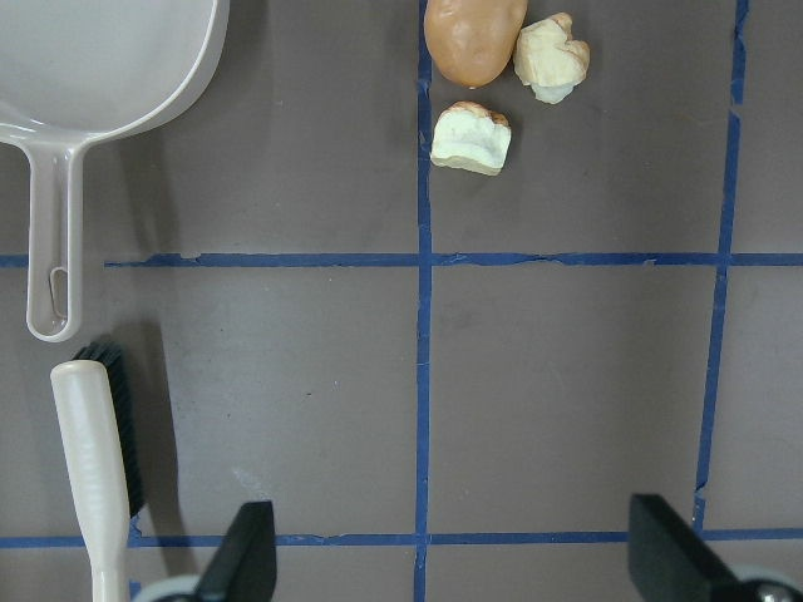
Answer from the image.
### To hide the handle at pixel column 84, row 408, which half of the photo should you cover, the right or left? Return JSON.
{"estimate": "left"}

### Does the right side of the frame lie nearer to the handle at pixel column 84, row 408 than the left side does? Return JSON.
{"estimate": "no"}

